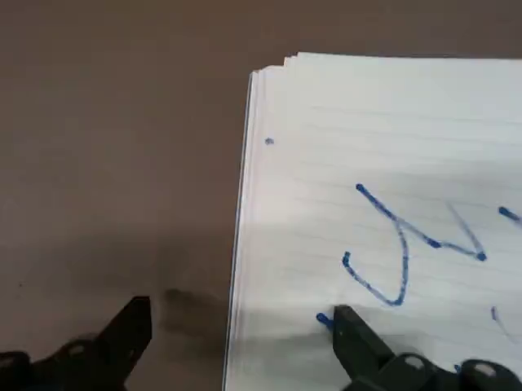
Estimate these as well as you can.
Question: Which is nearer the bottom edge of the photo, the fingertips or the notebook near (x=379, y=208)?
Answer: the fingertips

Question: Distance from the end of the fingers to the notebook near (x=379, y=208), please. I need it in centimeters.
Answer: 7.8

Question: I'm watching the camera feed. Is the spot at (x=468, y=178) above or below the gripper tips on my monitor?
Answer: above

